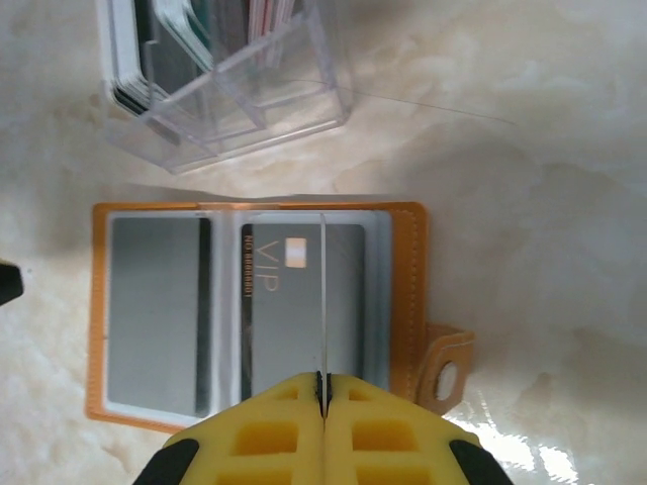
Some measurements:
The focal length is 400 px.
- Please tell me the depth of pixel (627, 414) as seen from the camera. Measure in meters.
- 0.112 m.
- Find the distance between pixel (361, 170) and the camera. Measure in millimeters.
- 148 mm.
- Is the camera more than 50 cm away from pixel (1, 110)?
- No.
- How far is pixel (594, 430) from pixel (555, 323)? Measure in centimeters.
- 3.2 cm.
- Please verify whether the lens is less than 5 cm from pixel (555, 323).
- No.
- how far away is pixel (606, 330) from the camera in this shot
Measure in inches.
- 4.5 in.
